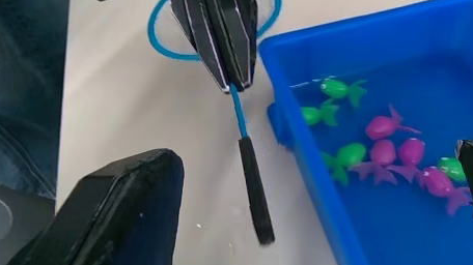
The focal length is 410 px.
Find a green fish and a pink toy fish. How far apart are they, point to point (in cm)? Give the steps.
Green fish: pixel (333, 87), depth ≈ 32.8 cm
Pink toy fish: pixel (382, 127), depth ≈ 30.2 cm
Difference across the image ≈ 4.7 cm
Depth difference = 32.8 - 30.2 = 2.6 cm
Distance = √(difference across the image² + depth difference²) = √(4.7² + 2.6²) = 5.4 cm
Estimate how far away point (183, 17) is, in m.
0.168
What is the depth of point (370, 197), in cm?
28.2
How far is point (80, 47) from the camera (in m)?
0.413
